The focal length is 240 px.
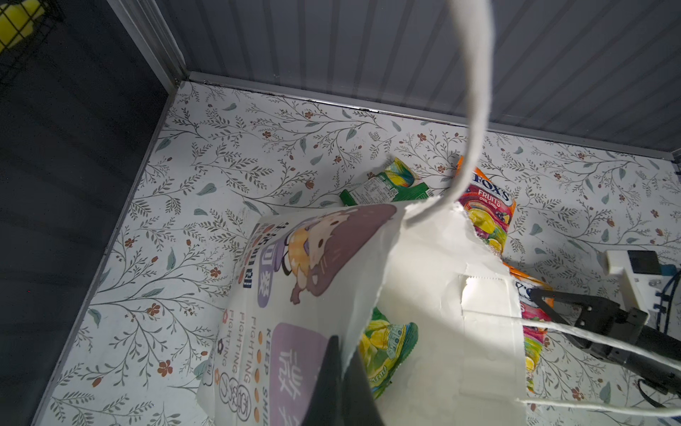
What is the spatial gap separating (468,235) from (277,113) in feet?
1.384

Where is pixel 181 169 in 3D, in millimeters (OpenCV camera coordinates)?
(-277, -71, 415)

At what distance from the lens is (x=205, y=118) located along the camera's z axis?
45.4 centimetres

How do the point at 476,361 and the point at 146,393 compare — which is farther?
the point at 146,393

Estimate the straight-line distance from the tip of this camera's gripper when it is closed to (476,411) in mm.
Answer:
199

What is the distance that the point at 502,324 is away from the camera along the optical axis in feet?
0.719

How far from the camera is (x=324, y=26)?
0.410m

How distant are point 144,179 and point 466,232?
1.586 feet

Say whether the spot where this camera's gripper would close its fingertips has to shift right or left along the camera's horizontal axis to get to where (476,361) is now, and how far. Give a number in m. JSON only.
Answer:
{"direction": "right", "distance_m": 0.127}

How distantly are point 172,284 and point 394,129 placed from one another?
0.469 meters

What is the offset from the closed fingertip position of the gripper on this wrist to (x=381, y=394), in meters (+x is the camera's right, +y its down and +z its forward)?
(0.045, 0.135, 0.168)

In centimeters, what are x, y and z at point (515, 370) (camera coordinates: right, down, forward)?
(15.4, 12.9, 21.1)

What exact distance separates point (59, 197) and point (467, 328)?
0.518 m

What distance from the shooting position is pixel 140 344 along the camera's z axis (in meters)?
0.326

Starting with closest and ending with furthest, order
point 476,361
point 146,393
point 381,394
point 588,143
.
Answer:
point 476,361 < point 381,394 < point 146,393 < point 588,143

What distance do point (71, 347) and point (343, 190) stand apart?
427 mm

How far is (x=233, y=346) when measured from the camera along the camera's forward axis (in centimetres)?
18.5

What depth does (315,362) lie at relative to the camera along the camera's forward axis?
10.0 cm

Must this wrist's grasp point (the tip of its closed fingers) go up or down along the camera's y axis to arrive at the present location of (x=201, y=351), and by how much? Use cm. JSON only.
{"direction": "down", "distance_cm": 12.8}

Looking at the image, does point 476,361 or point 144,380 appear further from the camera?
point 144,380

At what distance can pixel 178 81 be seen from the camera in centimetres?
48.9

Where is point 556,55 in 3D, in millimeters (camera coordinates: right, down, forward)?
(377, -258, 416)

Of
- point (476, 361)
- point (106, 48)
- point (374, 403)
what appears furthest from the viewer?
point (106, 48)

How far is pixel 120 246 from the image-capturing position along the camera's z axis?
1.188ft

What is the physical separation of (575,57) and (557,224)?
0.920 feet

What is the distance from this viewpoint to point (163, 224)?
381 mm

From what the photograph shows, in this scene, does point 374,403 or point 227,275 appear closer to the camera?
point 374,403
